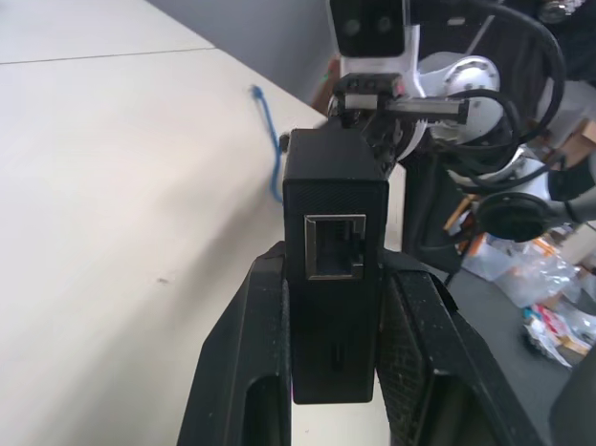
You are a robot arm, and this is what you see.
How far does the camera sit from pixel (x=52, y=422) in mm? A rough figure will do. approx. 147 millimeters
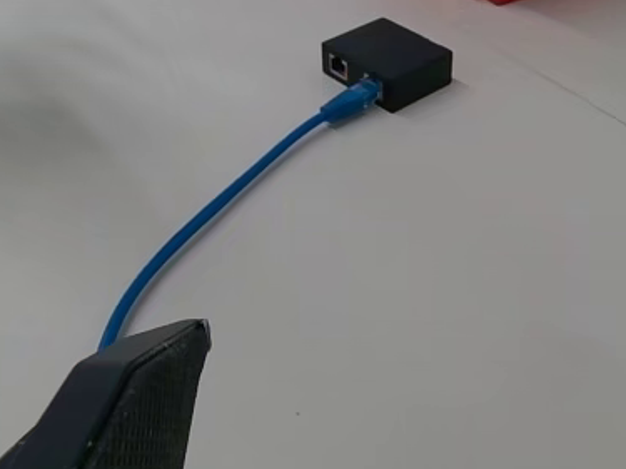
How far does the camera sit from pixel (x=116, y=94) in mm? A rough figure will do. approx. 353 millimeters
